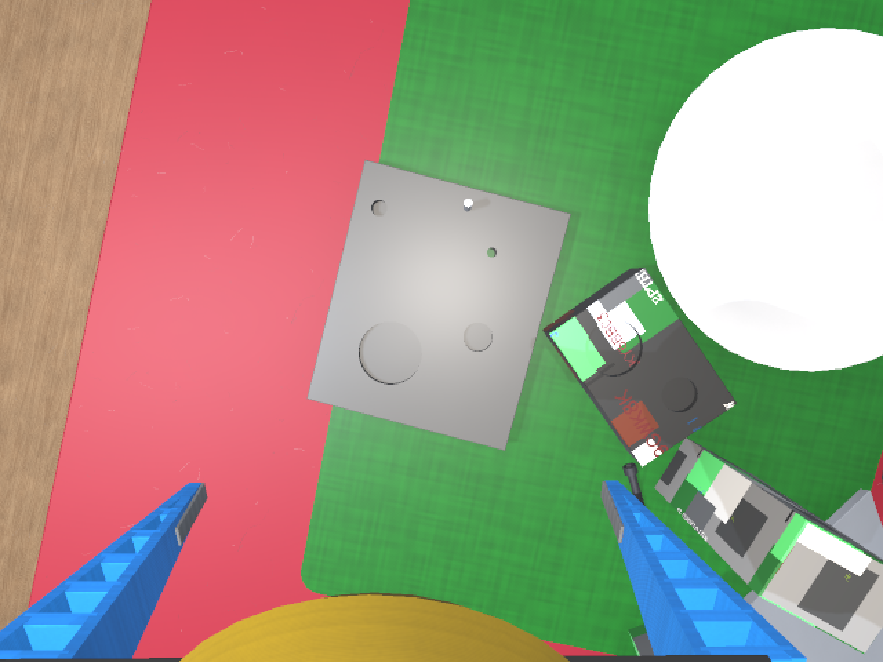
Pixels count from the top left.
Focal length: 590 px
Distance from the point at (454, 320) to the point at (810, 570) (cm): 22.6
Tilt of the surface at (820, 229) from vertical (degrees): 90
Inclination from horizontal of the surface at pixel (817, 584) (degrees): 0
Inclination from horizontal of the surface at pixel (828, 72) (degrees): 24
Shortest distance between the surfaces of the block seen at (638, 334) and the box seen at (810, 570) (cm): 1.3
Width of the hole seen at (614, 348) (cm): 3.6
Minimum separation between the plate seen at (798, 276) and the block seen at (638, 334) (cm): 0.7
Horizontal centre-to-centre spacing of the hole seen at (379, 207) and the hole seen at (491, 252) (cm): 7.7
